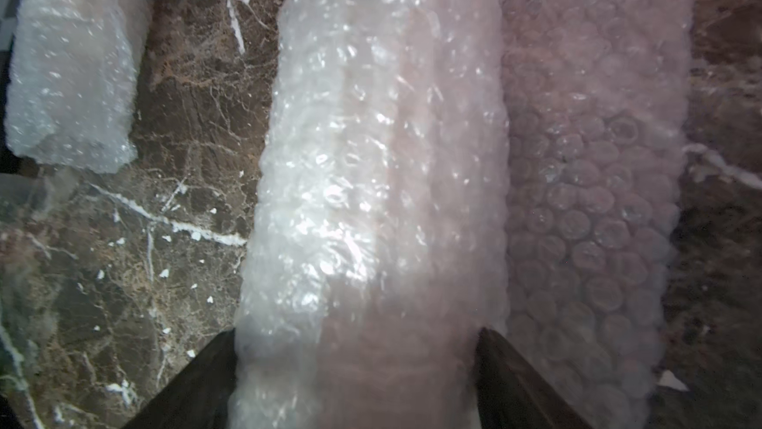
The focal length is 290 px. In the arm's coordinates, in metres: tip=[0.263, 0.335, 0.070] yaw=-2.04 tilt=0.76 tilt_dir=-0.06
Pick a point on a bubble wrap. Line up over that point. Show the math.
Bubble wrap: pixel (84, 17)
Where the gripper would land: (397, 312)
Offset right in the image ≈ -0.203 m
Offset up in the image ≈ 0.175 m
Image right, in the arm's axes = (cos(yaw), sin(yaw)) = (cos(-2.04), sin(-2.04)) = (-0.452, -0.892)
Image up, in the arm's axes = (-sin(yaw), cos(yaw)) = (0.892, -0.452)
Move = offset right · image right + offset up · image up = -0.203 · (-0.452, -0.892) + 0.175 · (0.892, -0.452) = (0.248, 0.102) m
Goal = tip + move = (0.263, 0.335) + (0.248, 0.102) = (0.511, 0.437) m
Length of the move = √(0.248² + 0.102²) = 0.268 m
Lined up to begin with (within 0.02 m)? 0.268 ≥ 0.02, so no
